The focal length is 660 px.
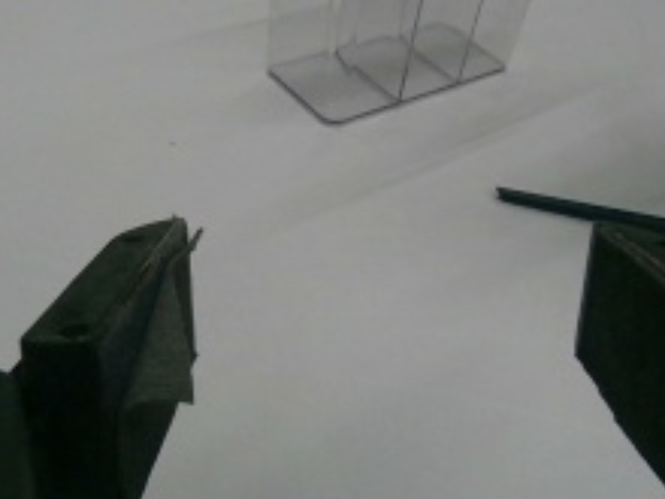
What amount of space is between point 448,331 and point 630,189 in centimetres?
13.4

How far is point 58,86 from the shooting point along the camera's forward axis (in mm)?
304

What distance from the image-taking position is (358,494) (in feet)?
0.607

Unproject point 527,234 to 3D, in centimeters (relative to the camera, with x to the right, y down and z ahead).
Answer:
(8.1, -0.6, 27.3)

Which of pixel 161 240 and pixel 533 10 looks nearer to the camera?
pixel 161 240

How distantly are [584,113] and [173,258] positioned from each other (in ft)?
1.008

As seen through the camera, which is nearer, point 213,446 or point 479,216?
point 213,446

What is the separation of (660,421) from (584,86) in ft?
1.056

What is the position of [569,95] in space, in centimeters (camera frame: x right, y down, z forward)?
(13.0, -8.4, 35.8)

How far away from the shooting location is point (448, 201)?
11.07 inches

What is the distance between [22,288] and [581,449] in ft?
0.619

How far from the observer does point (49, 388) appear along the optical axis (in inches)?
2.70

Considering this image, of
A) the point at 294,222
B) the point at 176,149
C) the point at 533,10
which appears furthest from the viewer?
the point at 533,10

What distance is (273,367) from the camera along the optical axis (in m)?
0.211

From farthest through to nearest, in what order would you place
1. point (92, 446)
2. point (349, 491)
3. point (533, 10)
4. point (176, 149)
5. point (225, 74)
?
point (533, 10) → point (225, 74) → point (176, 149) → point (349, 491) → point (92, 446)

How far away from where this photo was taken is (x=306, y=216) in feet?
0.864

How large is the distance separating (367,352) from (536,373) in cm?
5.8

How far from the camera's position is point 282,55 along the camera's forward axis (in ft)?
1.027

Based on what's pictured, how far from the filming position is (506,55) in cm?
35.5

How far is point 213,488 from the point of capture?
18.0 cm

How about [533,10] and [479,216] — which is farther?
[533,10]

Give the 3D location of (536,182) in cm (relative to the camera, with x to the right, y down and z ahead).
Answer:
(9.3, -3.0, 29.9)

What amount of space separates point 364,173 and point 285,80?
0.231 feet
